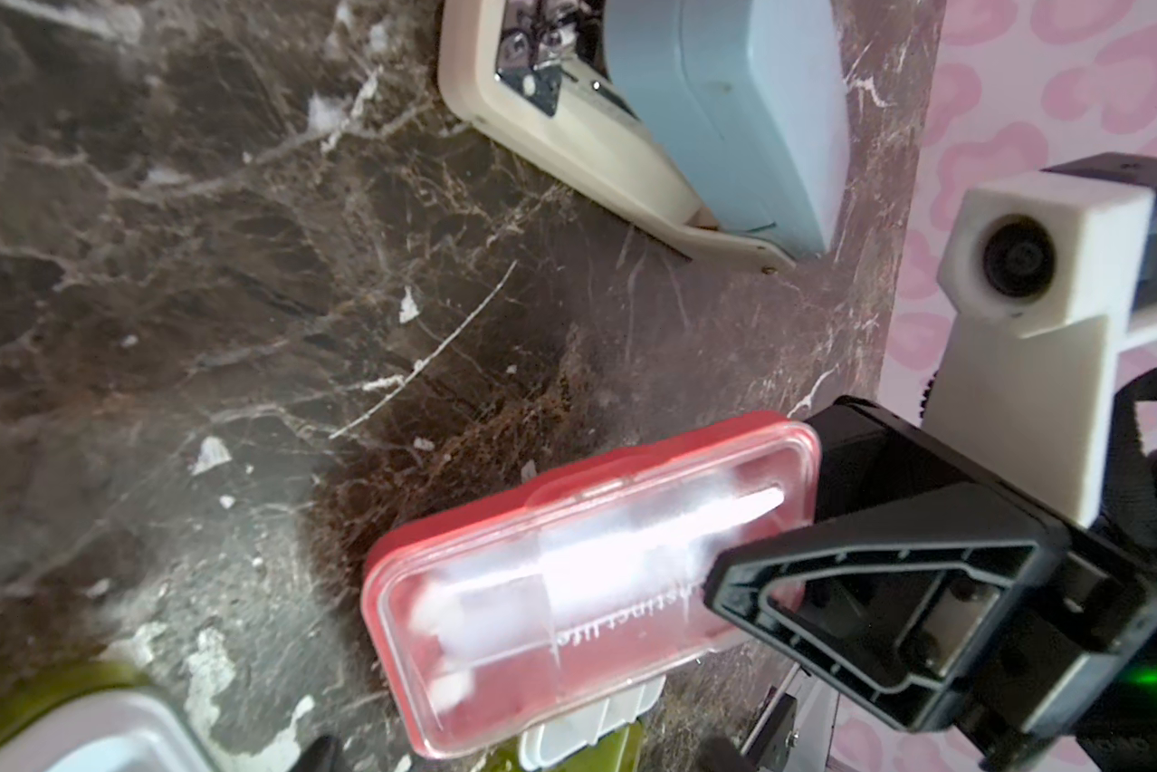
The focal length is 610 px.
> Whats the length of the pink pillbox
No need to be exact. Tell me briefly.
Estimated 4 in.
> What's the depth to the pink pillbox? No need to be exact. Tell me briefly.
Looks like 6 in.
